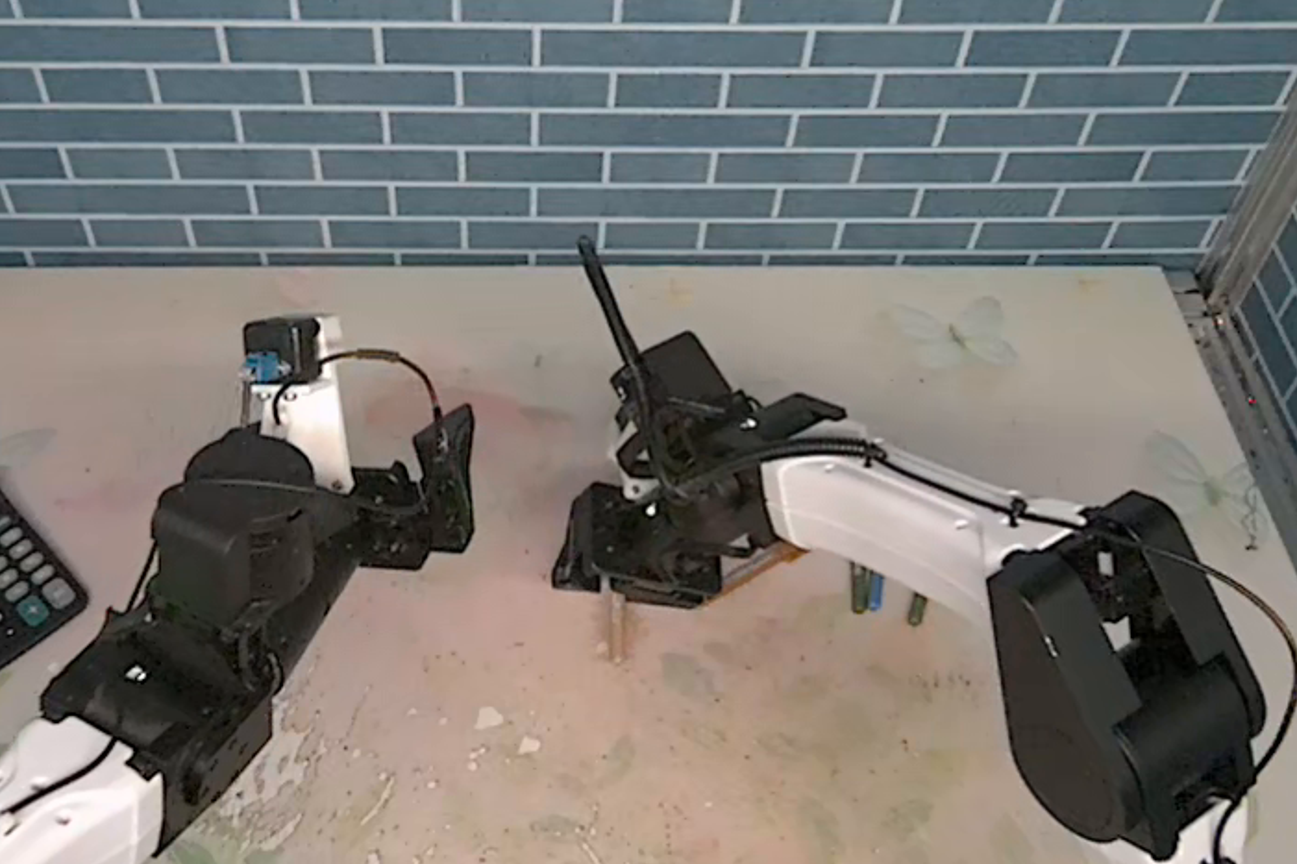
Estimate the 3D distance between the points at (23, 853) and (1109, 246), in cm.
109.2
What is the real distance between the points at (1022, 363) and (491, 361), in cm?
46.4
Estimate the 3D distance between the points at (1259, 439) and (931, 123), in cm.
39.6
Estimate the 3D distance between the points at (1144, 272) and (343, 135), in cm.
74.3
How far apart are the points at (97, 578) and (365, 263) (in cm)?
38.6
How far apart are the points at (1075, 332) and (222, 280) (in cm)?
77.3
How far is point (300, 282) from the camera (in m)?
1.237
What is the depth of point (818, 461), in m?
0.717
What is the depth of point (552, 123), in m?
1.138
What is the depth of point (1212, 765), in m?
0.589
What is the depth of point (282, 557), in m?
0.600
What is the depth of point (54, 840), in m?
0.520
